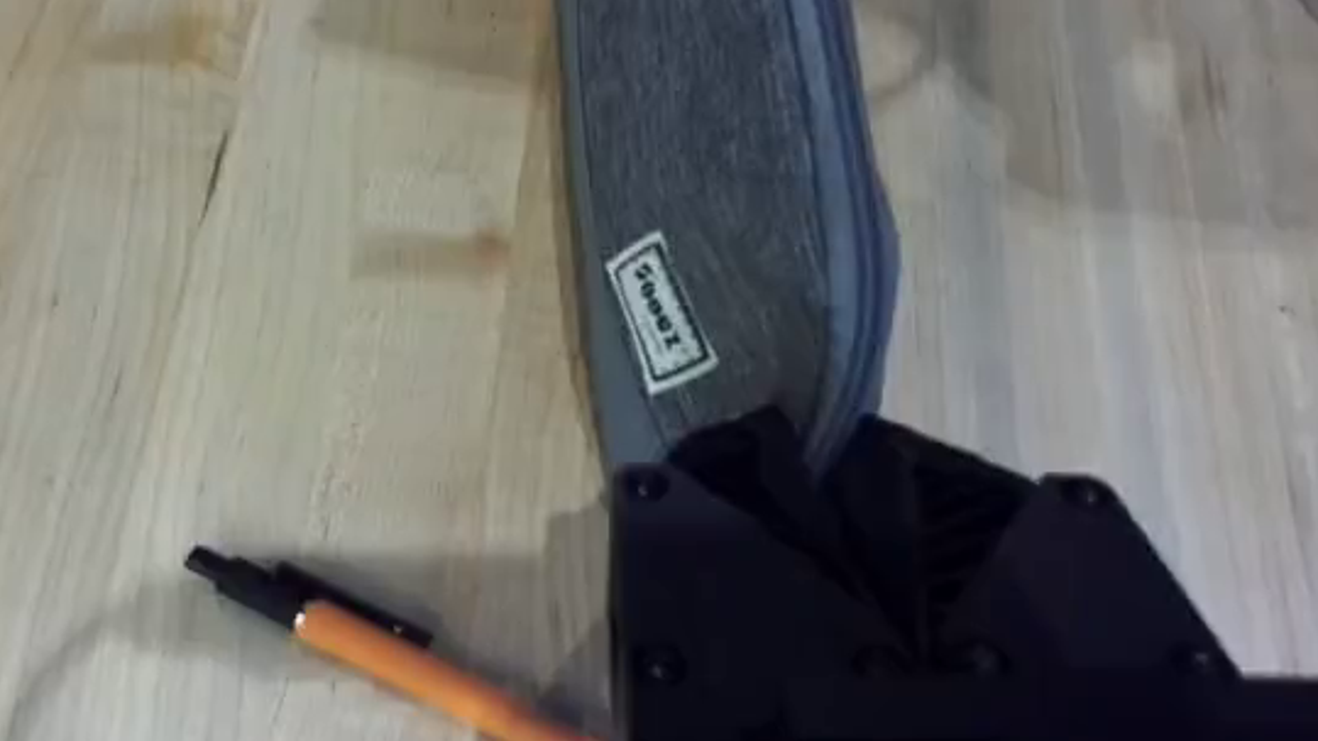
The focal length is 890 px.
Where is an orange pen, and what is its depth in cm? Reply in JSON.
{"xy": [336, 622], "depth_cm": 22.1}
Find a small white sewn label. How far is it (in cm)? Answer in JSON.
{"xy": [678, 358], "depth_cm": 22.3}
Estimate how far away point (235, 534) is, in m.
0.234
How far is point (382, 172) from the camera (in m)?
0.273
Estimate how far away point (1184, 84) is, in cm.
32.3
